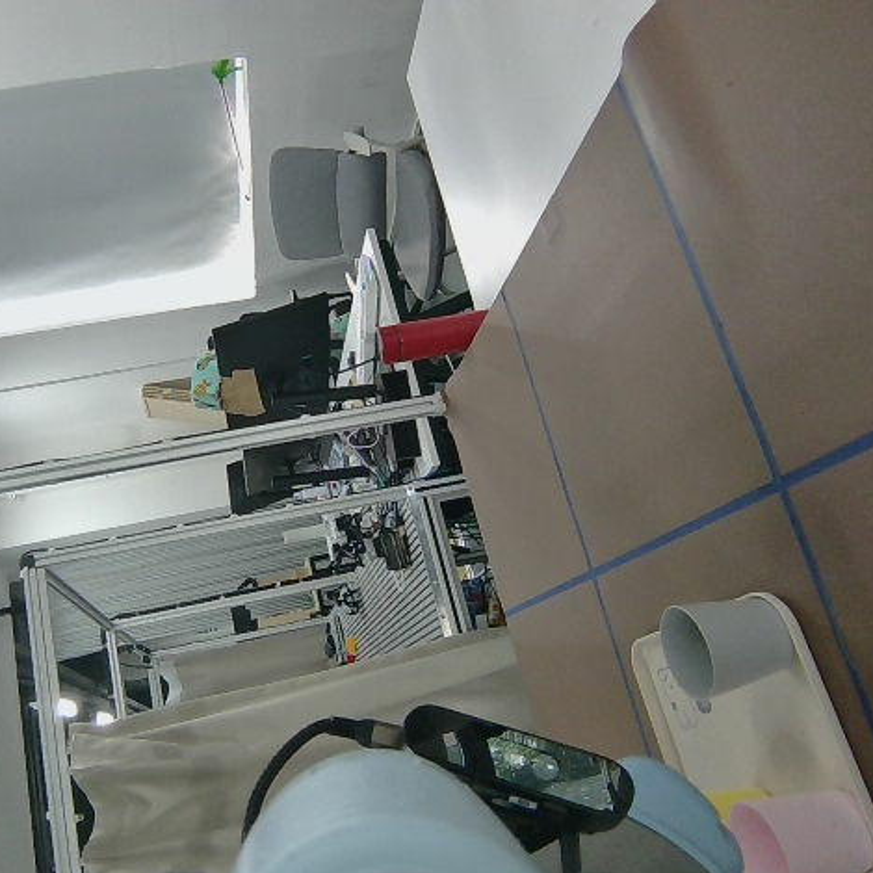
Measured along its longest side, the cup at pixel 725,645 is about 9cm.
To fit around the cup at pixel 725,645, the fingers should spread 7cm.
